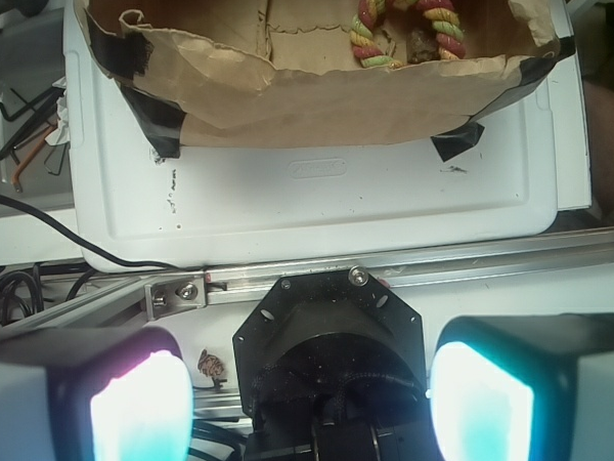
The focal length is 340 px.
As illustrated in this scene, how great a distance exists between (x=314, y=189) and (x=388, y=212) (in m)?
0.068

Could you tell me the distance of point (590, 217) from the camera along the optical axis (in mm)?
298

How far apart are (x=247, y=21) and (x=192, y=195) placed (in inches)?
6.16

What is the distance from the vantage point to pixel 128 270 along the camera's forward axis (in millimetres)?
303

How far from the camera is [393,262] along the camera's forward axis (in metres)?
0.297

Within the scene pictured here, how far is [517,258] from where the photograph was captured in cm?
29.6

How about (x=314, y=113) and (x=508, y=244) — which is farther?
(x=508, y=244)

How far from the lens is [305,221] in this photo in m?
0.297

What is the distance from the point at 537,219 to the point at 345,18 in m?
0.245

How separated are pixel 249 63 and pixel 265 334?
0.703 feet

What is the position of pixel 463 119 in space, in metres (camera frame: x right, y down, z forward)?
(0.104, -0.074, 0.222)

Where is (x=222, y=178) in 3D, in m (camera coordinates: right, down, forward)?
(-0.074, -0.046, 0.296)

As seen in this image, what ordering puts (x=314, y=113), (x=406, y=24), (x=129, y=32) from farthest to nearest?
1. (x=406, y=24)
2. (x=314, y=113)
3. (x=129, y=32)

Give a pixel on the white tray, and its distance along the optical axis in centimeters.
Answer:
(324, 206), 29.7 centimeters

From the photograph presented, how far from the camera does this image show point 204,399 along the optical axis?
0.324m

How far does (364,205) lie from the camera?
0.297 metres

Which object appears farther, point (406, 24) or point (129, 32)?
point (406, 24)

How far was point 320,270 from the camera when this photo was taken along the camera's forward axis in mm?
297
